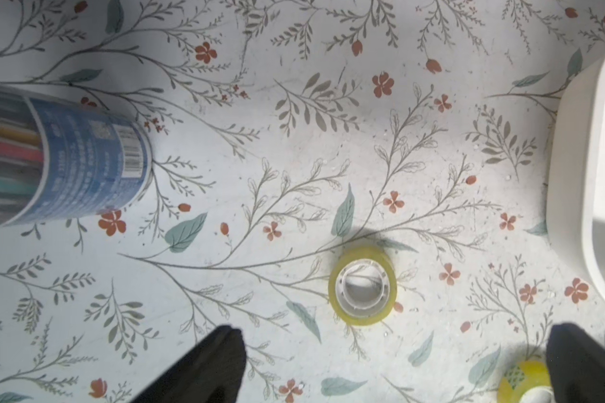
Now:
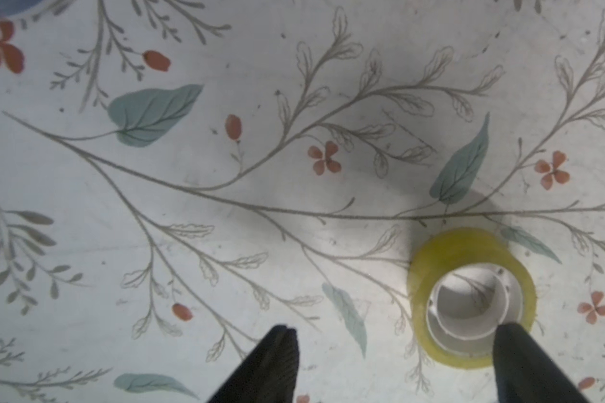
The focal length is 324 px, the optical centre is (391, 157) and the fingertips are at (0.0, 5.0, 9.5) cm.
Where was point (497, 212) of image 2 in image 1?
[371, 233]
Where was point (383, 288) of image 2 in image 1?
[321, 295]
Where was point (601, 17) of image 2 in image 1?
[390, 121]
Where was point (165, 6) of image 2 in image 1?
[185, 182]
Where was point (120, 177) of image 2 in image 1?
[173, 270]
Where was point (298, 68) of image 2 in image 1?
[250, 191]
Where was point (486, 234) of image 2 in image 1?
[368, 247]
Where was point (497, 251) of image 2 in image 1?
[367, 252]
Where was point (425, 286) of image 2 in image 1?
[332, 281]
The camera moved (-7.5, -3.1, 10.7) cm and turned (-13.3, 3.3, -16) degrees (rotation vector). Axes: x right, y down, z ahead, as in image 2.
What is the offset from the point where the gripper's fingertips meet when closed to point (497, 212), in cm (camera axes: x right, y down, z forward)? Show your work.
Same point in image 1: (371, 233)
Lens distortion: small
Corrected for the turn = (371, 233) rotated by (13.3, -3.3, 16) degrees = (344, 147)
Shift in x = 344 - 497 = -153 px
Pixels from centre = 344 - 391 = -47 px
Depth = (focal length * move right - pixels from centre * move ahead) / shift = (324 * (-7.5) - (-47) * 10.7) / (-153) = (-2430 - (-502.9)) / (-153) = -1927.1 / (-153) = 12.6 cm
Right of the camera = (x - centre x) * depth / focal length = (497 - 391) * 12.6 / 324 = 4.1 cm
Down from the camera = (y - centre y) * depth / focal length = (212 - 157) * 12.6 / 324 = 2.1 cm
From the fingertips = (right, down, depth) - fingertips = (4.1, 2.1, 12.6) - (0.0, 5.0, 9.5) = (4.1, -2.9, 3.1) cm
Between the fingers? no
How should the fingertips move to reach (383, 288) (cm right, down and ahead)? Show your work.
Same point in image 1: (321, 295)
Lens distortion: small
Corrected for the turn = (321, 295) rotated by (13.3, -3.3, 16) degrees = (282, 190)
Shift in x = 282 - 383 = -101 px
Pixels from centre = 282 - 391 = -109 px
Depth = (focal length * move right - pixels from centre * move ahead) / shift = (324 * (-7.5) - (-109) * 10.7) / (-101) = (-2430 - (-1166.3)) / (-101) = -1263.7 / (-101) = 12.5 cm
Right of the camera: about -0.3 cm
Down from the camera: about 4.7 cm
From the fingertips = (right, down, depth) - fingertips = (-0.3, 4.7, 12.5) - (0.0, 5.0, 9.5) = (-0.3, -0.3, 3.0) cm
Between the fingers? no
